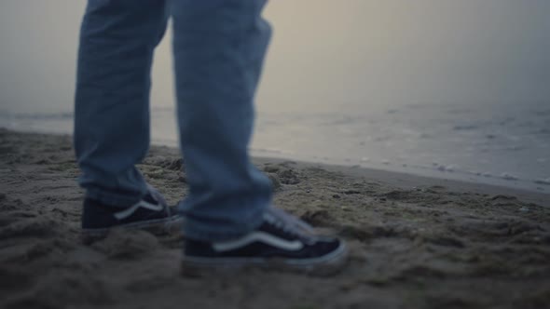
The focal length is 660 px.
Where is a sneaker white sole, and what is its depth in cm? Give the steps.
Pixel: (267, 264)
Endpoints: (181, 268), (347, 261)
Apparent size = sqrt((347 - 181)^2 + (268 - 261)^2) = 166 px
True size ≈ 28.9 cm
Distance = focal length * true size / apparent size = 660 * 28.9 / 166 = 114.9 cm
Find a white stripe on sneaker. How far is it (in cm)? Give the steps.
Pixel: (260, 238)
Endpoints: (213, 244), (301, 242)
Apparent size = sqrt((301 - 213)^2 + (244 - 242)^2) = 88 px
True size ≈ 15.5 cm
Distance = focal length * true size / apparent size = 660 * 15.5 / 88 = 116.2 cm
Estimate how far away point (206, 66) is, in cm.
108.0
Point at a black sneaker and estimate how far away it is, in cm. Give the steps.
Pixel: (268, 250)
Endpoints: (184, 254), (346, 247)
Apparent size = sqrt((346 - 184)^2 + (254 - 247)^2) = 162 px
True size ≈ 28.5 cm
Distance = focal length * true size / apparent size = 660 * 28.5 / 162 = 116.1 cm
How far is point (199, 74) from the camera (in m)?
1.08
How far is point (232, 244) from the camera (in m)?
1.14
